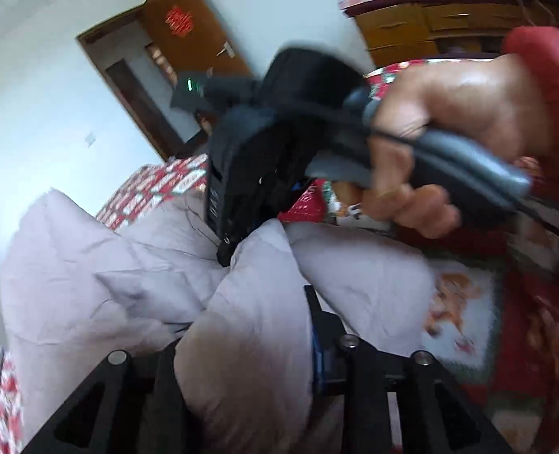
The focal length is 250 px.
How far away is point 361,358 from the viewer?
69mm

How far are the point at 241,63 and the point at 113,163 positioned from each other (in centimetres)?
142.0

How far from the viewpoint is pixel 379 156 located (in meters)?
0.10

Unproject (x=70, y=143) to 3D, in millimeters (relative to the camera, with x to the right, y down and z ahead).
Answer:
(-1782, -724, 1512)

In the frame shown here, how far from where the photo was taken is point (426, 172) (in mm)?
99

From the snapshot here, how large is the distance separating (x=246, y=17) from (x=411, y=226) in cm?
216.8

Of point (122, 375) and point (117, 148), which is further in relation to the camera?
point (117, 148)

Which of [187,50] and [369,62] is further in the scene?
[187,50]

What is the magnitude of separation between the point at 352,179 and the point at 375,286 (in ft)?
0.19

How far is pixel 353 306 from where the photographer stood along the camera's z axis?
12.1cm

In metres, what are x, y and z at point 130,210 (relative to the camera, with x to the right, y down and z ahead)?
(-0.417, -0.047, 0.617)

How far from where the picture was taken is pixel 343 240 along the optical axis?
15.1 cm

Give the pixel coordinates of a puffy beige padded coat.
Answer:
(111, 273)

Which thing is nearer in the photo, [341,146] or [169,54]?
[341,146]

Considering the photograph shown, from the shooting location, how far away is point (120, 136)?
6.084ft

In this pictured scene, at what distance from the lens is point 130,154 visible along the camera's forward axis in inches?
77.12

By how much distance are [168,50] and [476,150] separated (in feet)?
9.46

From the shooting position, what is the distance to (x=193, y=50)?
1.86 metres

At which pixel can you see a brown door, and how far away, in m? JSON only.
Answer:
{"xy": [184, 29], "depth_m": 1.663}

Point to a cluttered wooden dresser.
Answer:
(428, 25)
